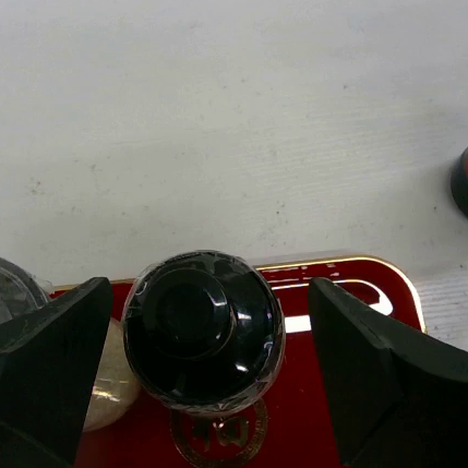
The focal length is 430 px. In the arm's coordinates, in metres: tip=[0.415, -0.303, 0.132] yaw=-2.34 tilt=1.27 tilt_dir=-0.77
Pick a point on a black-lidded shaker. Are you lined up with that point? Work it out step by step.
Black-lidded shaker: at (203, 327)
Where the gripper would land if lowered vertically: (207, 288)
Offset right in the picture ≈ 0.000 m
Offset up in the picture ≈ -0.019 m
Picture right, in the arm's axes = (cos(yaw), sin(yaw)) = (cos(-2.34), sin(-2.34)) = (-0.696, -0.718)
Picture up, in the arm's axes = (-sin(yaw), cos(yaw)) = (0.718, -0.696)
Move = offset right × picture right + offset up × picture up = 0.000 × (-0.696, -0.718) + (-0.019) × (0.718, -0.696) = (-0.014, 0.013) m
Target = tip + move = (0.415, -0.303) + (-0.014, 0.013) = (0.401, -0.290) m
Distance to move = √((-0.014)² + 0.013²) = 0.019 m
Lined up (within 0.02 m)? 0.019 < 0.02, so yes
